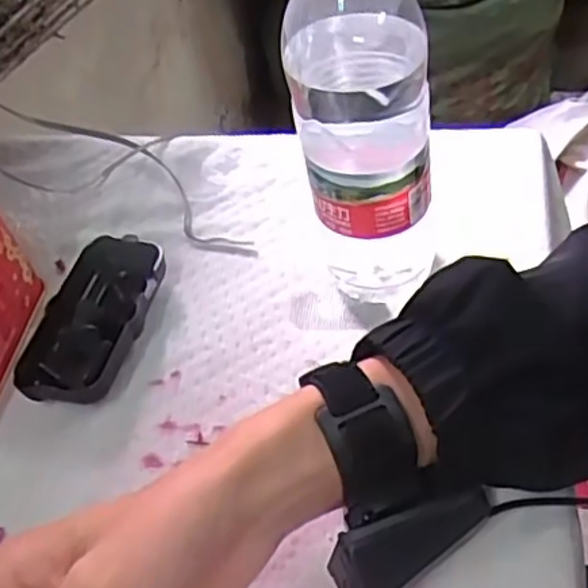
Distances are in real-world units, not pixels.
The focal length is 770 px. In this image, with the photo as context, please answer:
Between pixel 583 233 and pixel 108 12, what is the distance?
1.00 m

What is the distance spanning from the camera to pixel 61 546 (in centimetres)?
28.9

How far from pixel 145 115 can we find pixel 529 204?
2.359 feet

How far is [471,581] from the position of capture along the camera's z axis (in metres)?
0.33

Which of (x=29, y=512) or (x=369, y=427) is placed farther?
(x=29, y=512)

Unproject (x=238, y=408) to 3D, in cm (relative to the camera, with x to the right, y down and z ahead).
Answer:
(-2.9, 6.1, 41.5)

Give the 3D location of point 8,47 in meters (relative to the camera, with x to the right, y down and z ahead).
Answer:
(-0.163, -0.141, 0.453)

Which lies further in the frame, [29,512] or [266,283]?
[266,283]

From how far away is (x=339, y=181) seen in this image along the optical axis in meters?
0.36

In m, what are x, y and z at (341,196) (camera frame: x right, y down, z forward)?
(0.023, -0.048, 0.374)

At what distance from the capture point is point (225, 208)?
516 millimetres

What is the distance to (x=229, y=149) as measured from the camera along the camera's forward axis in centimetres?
54.9

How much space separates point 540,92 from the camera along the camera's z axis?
152.9cm

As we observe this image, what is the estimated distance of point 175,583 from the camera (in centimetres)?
27.2

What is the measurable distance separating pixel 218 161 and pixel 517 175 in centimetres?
21.5

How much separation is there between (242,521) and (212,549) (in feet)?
0.06

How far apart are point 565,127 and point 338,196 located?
3.505 ft

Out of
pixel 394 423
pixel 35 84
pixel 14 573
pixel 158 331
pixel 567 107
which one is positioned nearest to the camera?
pixel 14 573

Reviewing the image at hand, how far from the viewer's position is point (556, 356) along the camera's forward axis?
322 millimetres

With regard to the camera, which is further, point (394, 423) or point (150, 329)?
point (150, 329)

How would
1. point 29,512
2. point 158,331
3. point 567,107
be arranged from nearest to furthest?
point 29,512
point 158,331
point 567,107

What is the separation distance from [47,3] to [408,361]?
0.33 meters

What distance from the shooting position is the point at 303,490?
0.31 meters
